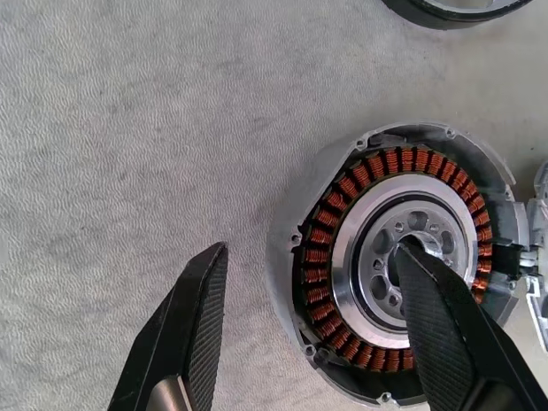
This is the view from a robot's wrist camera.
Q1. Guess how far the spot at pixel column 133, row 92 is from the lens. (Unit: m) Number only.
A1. 0.108

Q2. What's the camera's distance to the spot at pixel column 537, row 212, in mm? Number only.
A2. 129

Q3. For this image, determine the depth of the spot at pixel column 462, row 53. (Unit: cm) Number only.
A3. 14.5

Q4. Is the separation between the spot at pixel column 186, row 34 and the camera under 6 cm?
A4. No

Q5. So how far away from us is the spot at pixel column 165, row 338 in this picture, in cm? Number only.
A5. 6.7

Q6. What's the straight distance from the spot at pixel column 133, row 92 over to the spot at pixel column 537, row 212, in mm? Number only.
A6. 148

